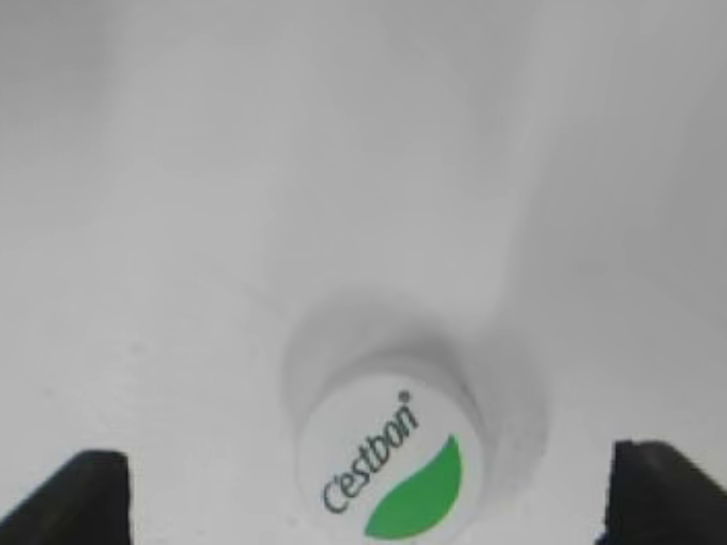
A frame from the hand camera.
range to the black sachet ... black sachet not visible
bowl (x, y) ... no bowl in this image
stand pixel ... not in this picture
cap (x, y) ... (x=393, y=455)
